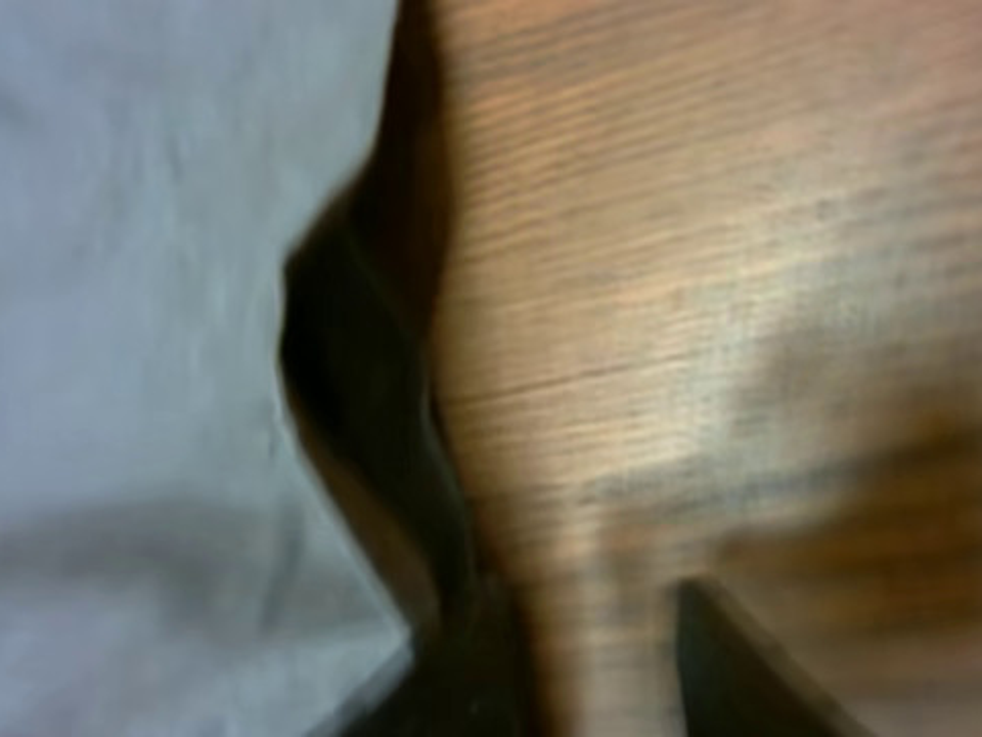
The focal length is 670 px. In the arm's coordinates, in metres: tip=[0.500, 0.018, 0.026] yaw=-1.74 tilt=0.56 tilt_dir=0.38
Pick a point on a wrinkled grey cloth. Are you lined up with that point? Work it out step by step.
Wrinkled grey cloth: pixel (166, 602)
Spot straight below the gripper: (641, 556)
Offset right in the image ≈ -0.114 m
Offset up in the image ≈ -0.021 m
Image right, in the arm's axes = (cos(yaw), sin(yaw)) = (cos(-1.74), sin(-1.74)) = (-0.168, -0.986)
Image up, in the arm's axes = (-sin(yaw), cos(yaw)) = (0.986, -0.168)
Move = offset right × image right + offset up × image up = -0.114 × (-0.168, -0.986) + (-0.021) × (0.986, -0.168) = (-0.002, 0.116) m
Goal = tip + move = (0.500, 0.018) + (-0.002, 0.116) = (0.498, 0.134) m
Distance to move = √((-0.002)² + 0.116²) = 0.116 m
Lined up (within 0.02 m)? 0.116 ≥ 0.02, so no
